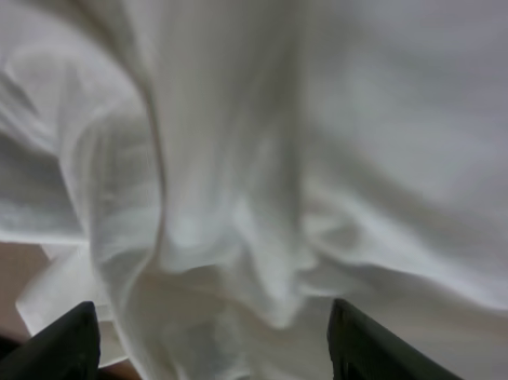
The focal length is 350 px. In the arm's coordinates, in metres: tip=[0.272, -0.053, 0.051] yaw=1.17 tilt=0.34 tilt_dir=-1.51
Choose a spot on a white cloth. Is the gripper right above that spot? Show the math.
White cloth: at (221, 109)
Spot straight below the gripper: (243, 242)
Error right in the image ~ -0.010 m
Error up in the image ~ 0.045 m
Image right, in the arm's axes = (cos(yaw), sin(yaw)) = (cos(1.17), sin(1.17)) = (0.390, 0.921)
Image up, in the arm's axes = (-sin(yaw), cos(yaw)) = (-0.921, 0.390)
Move = error right * image right + error up * image up = -0.010 * (0.390, 0.921) + 0.045 * (-0.921, 0.390) = (-0.045, 0.008) m
New position = tip + move = (0.272, -0.053) + (-0.045, 0.008) = (0.227, -0.045) m
Distance to move = sqrt((-0.045)**2 + 0.008**2) = 0.046 m
Lined up (within 0.02 m)? 0.046 >= 0.02, so no
